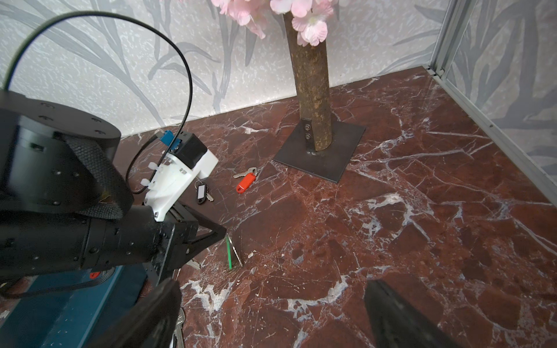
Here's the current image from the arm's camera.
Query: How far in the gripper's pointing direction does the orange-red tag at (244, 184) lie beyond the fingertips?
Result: 28.4 cm
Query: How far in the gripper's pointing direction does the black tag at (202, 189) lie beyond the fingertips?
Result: 29.7 cm
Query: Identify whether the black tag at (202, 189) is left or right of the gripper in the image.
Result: left
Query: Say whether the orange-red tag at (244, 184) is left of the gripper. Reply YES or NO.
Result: YES
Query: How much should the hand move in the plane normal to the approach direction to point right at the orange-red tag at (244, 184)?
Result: 5.9 cm to the left and 10.4 cm down
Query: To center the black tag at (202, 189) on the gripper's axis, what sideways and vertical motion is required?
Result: 15.2 cm to the left and 12.3 cm down
